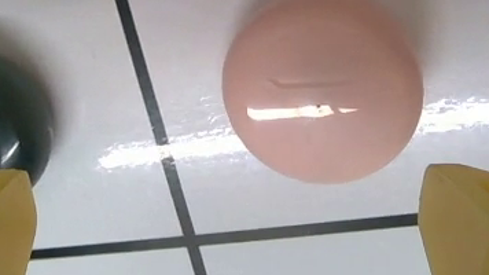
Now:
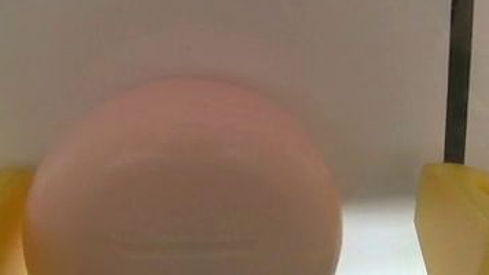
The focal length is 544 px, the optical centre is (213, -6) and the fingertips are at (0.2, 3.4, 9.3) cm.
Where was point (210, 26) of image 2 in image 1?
out of view
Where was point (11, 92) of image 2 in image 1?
[213, 20]
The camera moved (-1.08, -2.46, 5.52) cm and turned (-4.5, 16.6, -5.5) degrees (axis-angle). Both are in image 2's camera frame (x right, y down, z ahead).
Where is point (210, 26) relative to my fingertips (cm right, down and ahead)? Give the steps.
Match in image 1: out of view, so can't triangulate
Depth by eye ≈ 8.8 cm
Right of the camera = (x − centre x) × depth ÷ focal length = (210 − 213) × 8.8 ÷ 544 = 0.0 cm
Down from the camera = (y − centre y) × depth ÷ focal length = (26 − (-6)) × 8.8 ÷ 544 = 0.5 cm
From the fingertips = (right, down, depth) − fingertips = (0.0, 0.5, 8.8) − (0.2, 3.4, 9.3) = (-0.2, -2.9, -0.5) cm
Between the fingers? no
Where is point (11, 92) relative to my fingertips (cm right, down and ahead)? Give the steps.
Match in image 1: (213, 20)
Lens distortion: small
Corrected for the turn = (213, 20) rotated by (4.5, -16.6, 5.5) degrees = (51, -31)
Disparity in y = -31 − 92 = -123 px
Pixels from centre = -31 − (-6) = -25 px
Depth = (focal length × move down − pixels from centre × move ahead) ÷ disparity = (544 × (-2.46) − (-25) × 5.52) ÷ (-123) = (-1338.24 − (-138)) ÷ (-123) = -1200.24 ÷ (-123) = 9.8 cm
Right of the camera = (x − centre x) × depth ÷ focal length = (11 − 213) × 9.8 ÷ 544 = -3.6 cm
Down from the camera = (y − centre y) × depth ÷ focal length = (92 − (-6)) × 9.8 ÷ 544 = 1.8 cm
From the fingertips = (right, down, depth) − fingertips = (-3.6, 1.8, 9.8) − (0.2, 3.4, 9.3) = (-3.8, -1.6, 0.5) cm
Between the fingers? maybe
